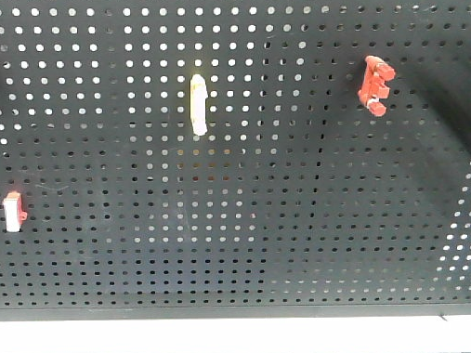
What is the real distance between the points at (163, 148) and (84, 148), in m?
0.080
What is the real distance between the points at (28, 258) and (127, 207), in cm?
13.5
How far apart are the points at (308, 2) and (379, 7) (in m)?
0.064
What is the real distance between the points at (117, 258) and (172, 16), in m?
0.279
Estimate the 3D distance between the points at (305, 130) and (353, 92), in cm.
5.8
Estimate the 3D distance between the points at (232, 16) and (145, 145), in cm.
15.2
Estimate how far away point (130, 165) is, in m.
0.469
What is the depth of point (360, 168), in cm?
47.7
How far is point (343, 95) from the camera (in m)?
0.441
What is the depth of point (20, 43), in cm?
40.8
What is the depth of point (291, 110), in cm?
44.4
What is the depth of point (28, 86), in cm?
42.6
